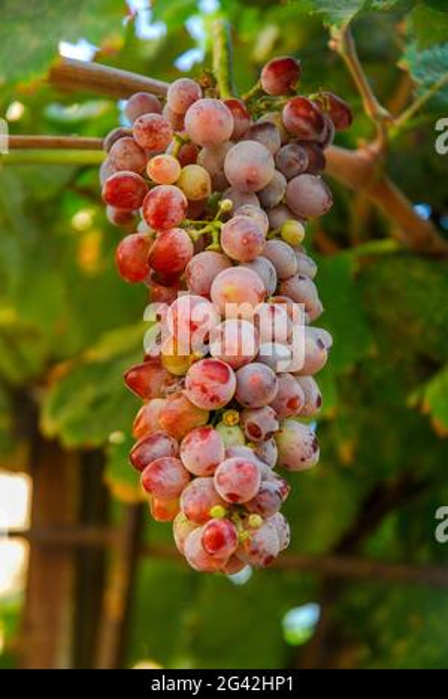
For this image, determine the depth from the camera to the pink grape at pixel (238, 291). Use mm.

597

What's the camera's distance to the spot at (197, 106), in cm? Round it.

64

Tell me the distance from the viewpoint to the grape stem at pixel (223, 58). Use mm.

697

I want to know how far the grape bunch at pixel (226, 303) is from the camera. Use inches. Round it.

24

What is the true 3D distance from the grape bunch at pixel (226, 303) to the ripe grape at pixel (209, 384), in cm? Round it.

3

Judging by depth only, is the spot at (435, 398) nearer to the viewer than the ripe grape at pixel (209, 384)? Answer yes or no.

no

